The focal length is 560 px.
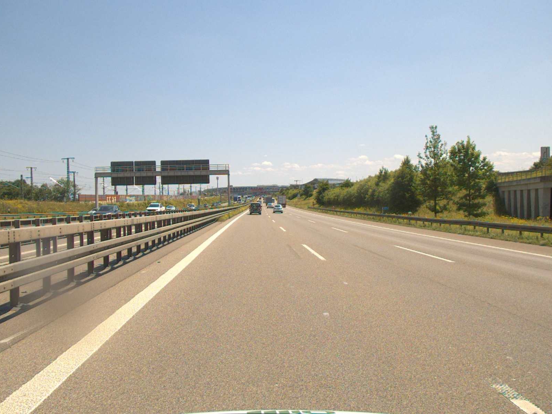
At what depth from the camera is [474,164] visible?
5402cm

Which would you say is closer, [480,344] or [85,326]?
[480,344]

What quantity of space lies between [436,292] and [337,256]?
709 centimetres

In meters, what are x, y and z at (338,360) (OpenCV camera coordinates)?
(0.63, 1.48, 5.69)

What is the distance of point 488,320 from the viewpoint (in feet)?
25.4

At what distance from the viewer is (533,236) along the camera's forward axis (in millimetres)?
25376

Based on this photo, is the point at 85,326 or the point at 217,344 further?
the point at 85,326

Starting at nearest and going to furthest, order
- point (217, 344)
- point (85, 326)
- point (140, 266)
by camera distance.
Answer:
point (217, 344) → point (85, 326) → point (140, 266)

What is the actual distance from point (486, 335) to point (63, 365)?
15.8ft

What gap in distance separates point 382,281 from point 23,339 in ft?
24.3

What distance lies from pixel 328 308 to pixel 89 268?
6.04 meters

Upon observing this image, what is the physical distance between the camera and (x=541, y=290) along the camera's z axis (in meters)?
10.6

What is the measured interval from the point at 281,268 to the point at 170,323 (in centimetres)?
688

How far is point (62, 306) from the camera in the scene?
8342mm

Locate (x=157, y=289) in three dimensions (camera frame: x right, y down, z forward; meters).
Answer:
(-2.16, 1.43, 10.06)

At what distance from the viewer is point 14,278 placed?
23.6 feet

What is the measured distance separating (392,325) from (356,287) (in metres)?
3.42

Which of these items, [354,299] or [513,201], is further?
[513,201]

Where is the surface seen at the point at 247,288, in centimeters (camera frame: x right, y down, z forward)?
(-54, 144, 1036)

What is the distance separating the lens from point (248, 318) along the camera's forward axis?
7.62m

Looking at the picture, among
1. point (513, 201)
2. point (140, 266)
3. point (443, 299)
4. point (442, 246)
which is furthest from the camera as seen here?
point (513, 201)

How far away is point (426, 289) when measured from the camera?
1055 centimetres

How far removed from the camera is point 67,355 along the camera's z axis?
221 inches
